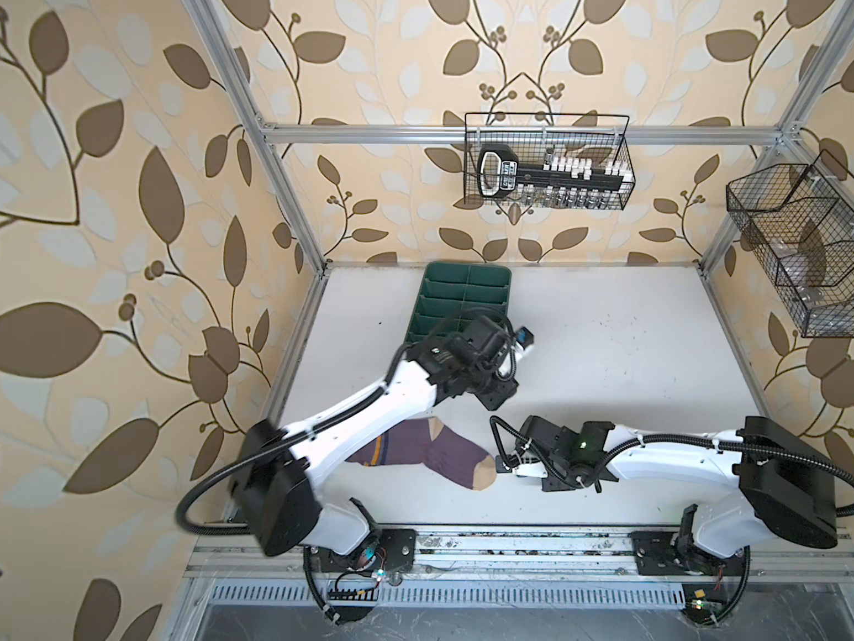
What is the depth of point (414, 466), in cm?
85.7
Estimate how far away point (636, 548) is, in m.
0.753
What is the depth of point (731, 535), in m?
0.559
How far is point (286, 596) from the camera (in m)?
0.711
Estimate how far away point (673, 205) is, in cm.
109.7
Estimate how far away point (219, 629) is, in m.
0.685
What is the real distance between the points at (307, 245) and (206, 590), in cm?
83.1
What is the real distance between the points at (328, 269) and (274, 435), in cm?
88.6
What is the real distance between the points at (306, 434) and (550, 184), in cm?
66.6
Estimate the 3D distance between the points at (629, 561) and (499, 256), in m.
0.833
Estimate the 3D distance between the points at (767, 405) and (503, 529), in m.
0.708
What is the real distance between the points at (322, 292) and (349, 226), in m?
0.206
